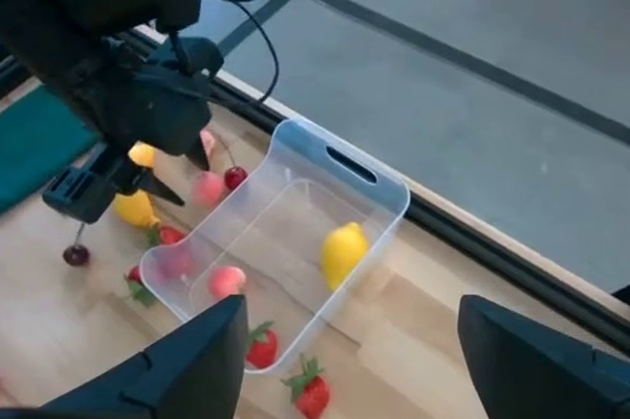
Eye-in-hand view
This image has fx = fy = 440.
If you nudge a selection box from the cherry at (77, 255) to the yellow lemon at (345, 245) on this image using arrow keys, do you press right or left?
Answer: right
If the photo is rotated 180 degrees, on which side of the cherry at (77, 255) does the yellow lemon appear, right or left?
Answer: left
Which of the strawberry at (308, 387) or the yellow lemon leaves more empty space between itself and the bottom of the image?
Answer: the yellow lemon
